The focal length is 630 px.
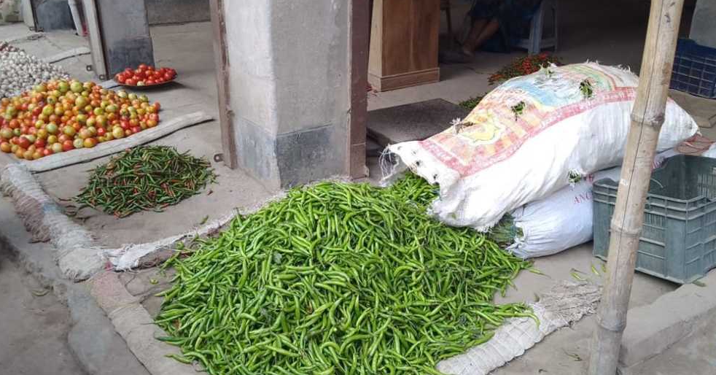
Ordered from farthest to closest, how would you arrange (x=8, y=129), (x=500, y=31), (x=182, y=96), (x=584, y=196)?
1. (x=500, y=31)
2. (x=182, y=96)
3. (x=8, y=129)
4. (x=584, y=196)

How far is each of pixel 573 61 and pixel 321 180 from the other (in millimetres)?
4955

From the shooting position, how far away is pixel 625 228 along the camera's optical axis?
265cm

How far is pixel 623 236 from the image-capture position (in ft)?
8.77

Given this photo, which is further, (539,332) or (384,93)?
(384,93)

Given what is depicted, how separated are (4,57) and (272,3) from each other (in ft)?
15.9

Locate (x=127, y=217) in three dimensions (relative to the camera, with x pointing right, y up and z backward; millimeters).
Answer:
(-1659, -212, -4522)

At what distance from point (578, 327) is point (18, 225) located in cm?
375

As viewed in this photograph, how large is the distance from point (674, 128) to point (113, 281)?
3661 mm

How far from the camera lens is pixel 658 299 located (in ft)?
11.0

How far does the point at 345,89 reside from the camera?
470cm

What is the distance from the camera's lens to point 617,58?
828cm

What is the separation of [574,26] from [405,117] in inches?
244

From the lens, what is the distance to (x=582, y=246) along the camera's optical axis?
4134 millimetres

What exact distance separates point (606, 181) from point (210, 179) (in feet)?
9.60

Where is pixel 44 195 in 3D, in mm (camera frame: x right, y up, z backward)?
(-2301, -62, -4618)

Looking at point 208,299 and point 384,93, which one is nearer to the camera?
point 208,299

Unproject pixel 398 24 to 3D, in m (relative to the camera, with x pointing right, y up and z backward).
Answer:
(0.46, 1.85, -7.15)

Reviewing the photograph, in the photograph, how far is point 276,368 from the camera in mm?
2875

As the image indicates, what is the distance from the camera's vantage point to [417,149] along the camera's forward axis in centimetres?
393

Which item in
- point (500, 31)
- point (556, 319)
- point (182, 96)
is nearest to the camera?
point (556, 319)

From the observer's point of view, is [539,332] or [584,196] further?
[584,196]

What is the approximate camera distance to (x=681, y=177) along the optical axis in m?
4.13
